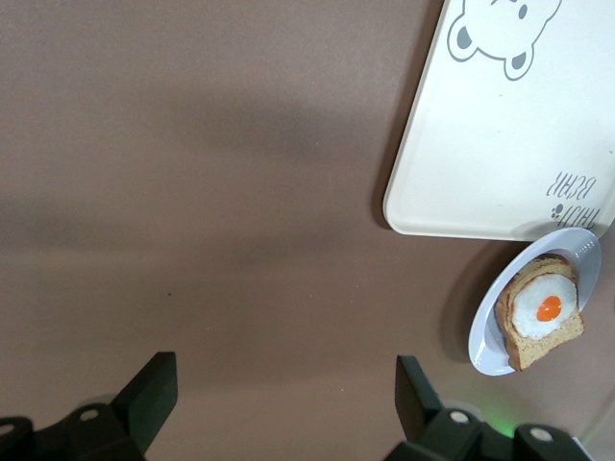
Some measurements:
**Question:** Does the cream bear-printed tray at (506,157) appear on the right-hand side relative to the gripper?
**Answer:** Yes

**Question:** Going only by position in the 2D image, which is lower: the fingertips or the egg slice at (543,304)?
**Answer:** The fingertips

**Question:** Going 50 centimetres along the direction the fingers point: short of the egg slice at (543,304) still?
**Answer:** No

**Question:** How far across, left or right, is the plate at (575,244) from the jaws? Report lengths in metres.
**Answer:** 0.329 metres to the right

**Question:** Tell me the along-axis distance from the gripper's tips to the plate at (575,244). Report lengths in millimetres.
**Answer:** 285 millimetres

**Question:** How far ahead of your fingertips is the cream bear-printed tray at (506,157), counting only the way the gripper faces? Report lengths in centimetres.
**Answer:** 22.5 centimetres

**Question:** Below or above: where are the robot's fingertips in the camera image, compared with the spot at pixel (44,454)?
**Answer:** Above

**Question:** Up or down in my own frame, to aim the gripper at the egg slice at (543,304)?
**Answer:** Down

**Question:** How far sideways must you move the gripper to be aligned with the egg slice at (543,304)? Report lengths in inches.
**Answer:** 11.6 inches to the right

